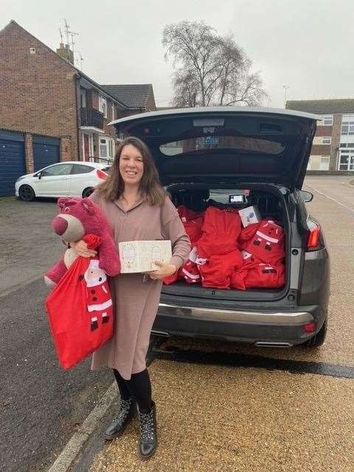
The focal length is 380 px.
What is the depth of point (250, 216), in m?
3.398
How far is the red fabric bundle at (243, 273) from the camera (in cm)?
292.0
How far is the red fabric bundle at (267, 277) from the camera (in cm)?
286.3
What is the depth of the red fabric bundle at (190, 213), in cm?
368.8
